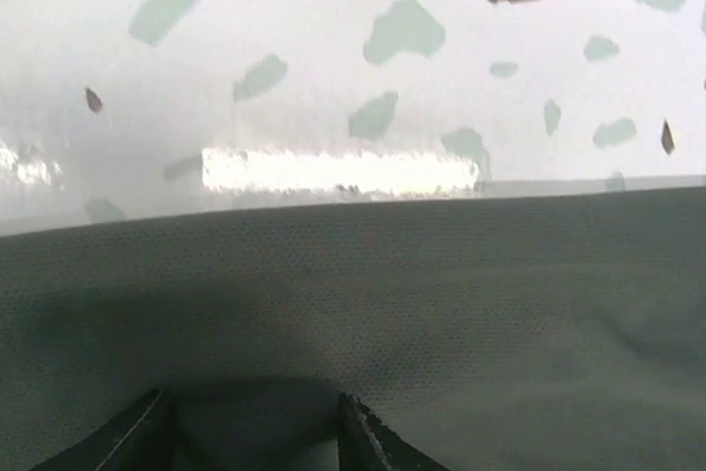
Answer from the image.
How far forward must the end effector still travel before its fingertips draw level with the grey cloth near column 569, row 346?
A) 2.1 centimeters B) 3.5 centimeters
A)

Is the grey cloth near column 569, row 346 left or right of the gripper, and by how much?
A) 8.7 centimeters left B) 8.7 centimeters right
B)

